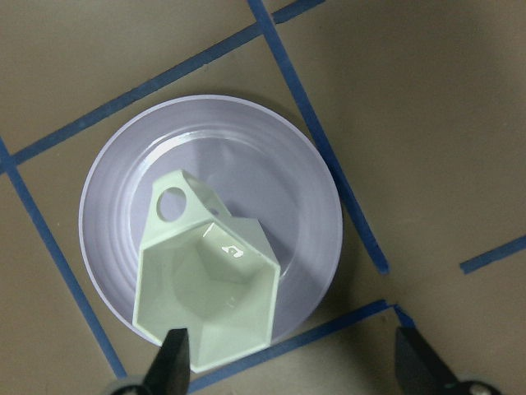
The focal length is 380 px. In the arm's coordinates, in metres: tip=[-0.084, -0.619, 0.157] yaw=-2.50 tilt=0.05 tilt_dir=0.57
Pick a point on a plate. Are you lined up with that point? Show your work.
Plate: at (271, 177)
Going straight down, the gripper lands at: (289, 249)
Gap right in the image ~ -0.015 m
Gap up in the image ~ 0.060 m
Image right, in the arm's axes = (cos(yaw), sin(yaw)) = (cos(-2.50), sin(-2.50)) = (-0.801, -0.598)
Image up, in the arm's axes = (-sin(yaw), cos(yaw)) = (0.598, -0.801)
Move = gap right * image right + gap up * image up = -0.015 * (-0.801, -0.598) + 0.060 * (0.598, -0.801) = (0.048, -0.039) m
Target = tip + move = (-0.084, -0.619) + (0.048, -0.039) = (-0.036, -0.658) m
Distance to move = sqrt(0.048**2 + (-0.039)**2) = 0.062 m
Lined up (within 0.02 m)? 0.062 >= 0.02, so no
